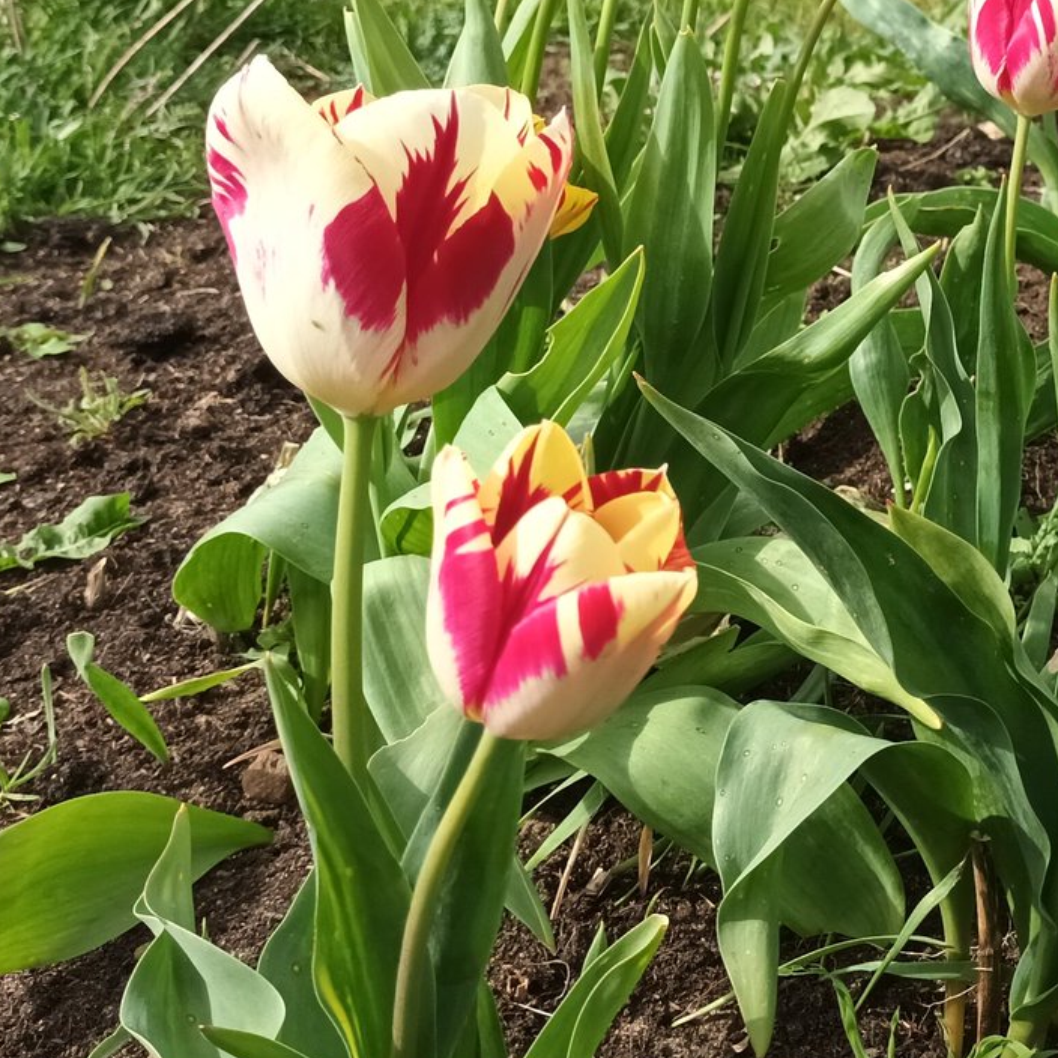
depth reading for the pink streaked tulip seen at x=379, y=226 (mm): 509
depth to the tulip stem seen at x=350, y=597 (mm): 535
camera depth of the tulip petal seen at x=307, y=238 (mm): 509
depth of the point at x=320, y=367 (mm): 518
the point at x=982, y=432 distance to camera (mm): 714
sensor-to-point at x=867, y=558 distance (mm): 633
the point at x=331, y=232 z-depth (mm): 508
